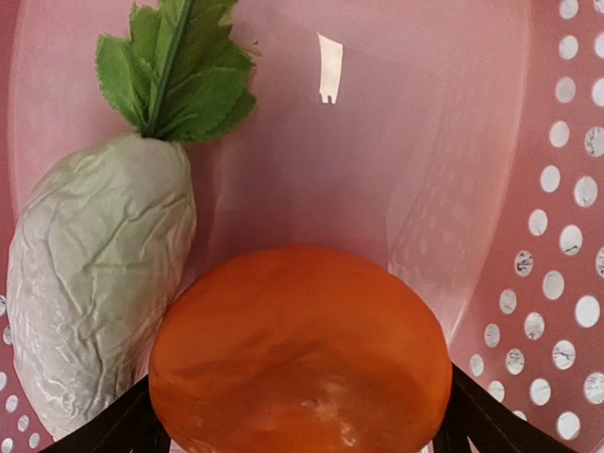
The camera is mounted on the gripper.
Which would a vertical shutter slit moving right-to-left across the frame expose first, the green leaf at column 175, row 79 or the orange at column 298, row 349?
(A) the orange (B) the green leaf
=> A
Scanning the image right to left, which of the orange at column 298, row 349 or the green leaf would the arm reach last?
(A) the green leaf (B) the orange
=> A
